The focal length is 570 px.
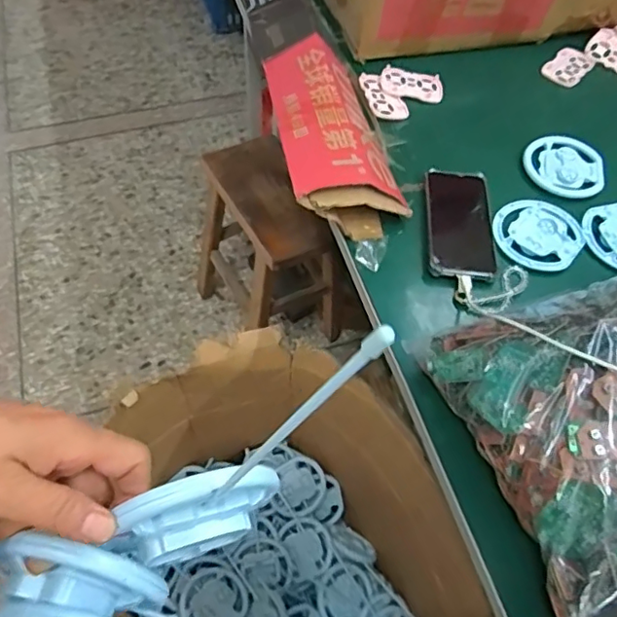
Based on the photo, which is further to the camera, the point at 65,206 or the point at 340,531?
the point at 65,206

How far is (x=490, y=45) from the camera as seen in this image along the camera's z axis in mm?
897

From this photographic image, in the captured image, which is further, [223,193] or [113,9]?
[113,9]

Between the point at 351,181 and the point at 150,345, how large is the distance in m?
0.987

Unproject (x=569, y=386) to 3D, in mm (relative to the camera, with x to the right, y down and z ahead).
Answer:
(213, 64, 464)

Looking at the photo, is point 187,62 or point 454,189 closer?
point 454,189

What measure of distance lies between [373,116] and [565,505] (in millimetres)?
555

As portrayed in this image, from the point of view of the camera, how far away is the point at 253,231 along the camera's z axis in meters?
1.132

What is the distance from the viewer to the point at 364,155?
0.662 meters

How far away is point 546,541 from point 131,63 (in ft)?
6.863

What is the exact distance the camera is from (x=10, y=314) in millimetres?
1434

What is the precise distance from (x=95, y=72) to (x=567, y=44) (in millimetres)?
1635

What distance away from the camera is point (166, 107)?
196.1 cm

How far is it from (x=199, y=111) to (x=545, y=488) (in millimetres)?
1821

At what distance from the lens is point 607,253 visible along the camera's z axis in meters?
0.675

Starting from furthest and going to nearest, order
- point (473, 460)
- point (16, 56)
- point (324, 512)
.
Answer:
point (16, 56) > point (324, 512) > point (473, 460)

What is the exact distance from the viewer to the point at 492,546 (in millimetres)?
509

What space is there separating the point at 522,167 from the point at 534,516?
1.564 ft

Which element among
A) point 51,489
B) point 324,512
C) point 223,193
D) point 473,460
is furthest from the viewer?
point 223,193

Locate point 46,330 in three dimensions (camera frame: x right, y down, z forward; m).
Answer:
(-0.653, 0.054, 1.414)

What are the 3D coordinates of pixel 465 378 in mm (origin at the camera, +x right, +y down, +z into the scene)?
(143, 63, 517)

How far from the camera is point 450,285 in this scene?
63.3cm

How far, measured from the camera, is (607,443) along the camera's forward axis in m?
0.444
